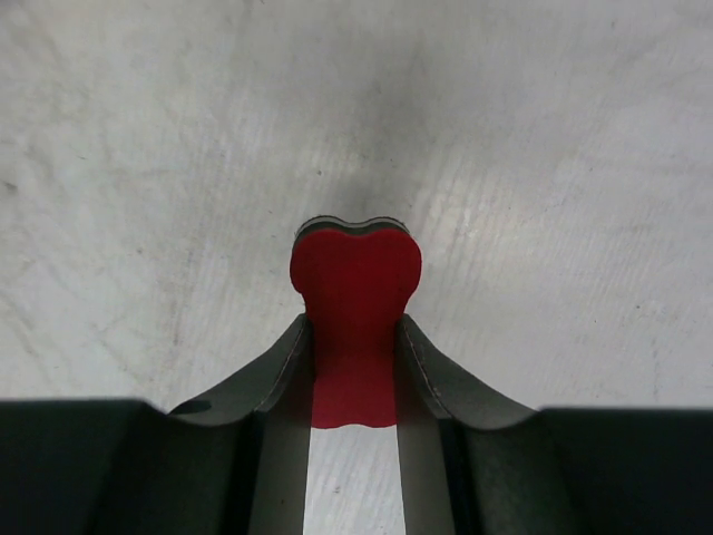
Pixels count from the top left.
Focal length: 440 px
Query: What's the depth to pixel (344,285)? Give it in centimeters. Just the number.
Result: 13.2
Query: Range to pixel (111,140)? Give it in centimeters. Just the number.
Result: 20.1
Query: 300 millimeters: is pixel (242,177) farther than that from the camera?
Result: No
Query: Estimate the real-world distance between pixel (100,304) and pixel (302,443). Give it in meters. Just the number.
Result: 0.166
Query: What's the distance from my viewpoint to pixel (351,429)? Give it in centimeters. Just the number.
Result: 23.1
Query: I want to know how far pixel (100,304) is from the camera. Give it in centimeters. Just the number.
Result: 21.9
